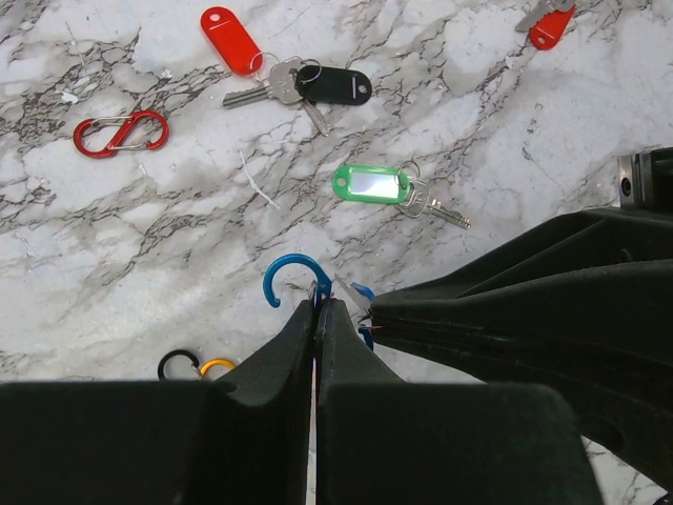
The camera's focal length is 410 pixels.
Input: Rotate the picture so its right edge becomes the top. Is the red tag at x=237, y=47 now above or below the green tag at x=355, y=183?
Output: below
Input: If I drag the red clip at x=127, y=123 straight away from the green tag at x=355, y=183, which way does it move in the image, left or right?
Output: left
Input: In standard image pixel coordinates, would the check x(the black tag at x=328, y=84) < x(the red clip at x=127, y=123) pass?
Output: no
Input: In a depth map where nearer surfaces are rendered brighter, which of the red clip at x=127, y=123 or the blue clip at x=323, y=288 would appear brighter?
Output: the blue clip
